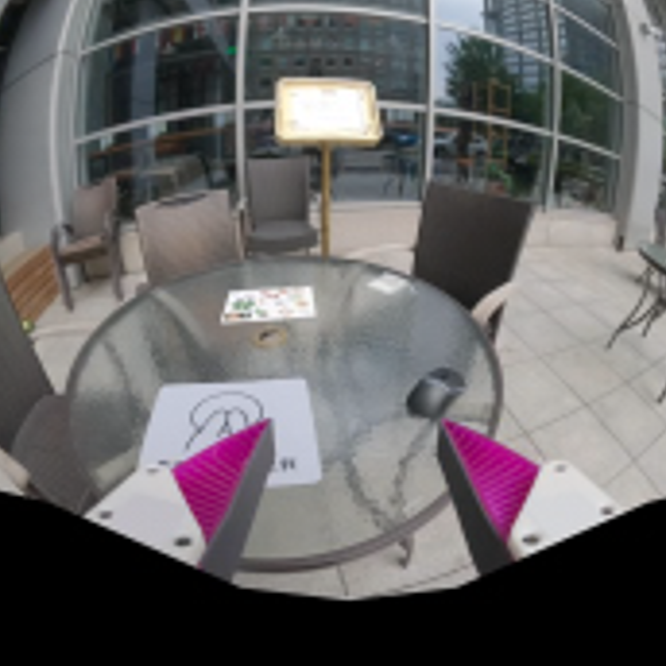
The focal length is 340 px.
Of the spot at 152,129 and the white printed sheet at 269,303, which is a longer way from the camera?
spot at 152,129
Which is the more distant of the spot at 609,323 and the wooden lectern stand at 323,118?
spot at 609,323
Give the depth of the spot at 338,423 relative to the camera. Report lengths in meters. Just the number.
0.50
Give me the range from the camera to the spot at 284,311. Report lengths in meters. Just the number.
0.78
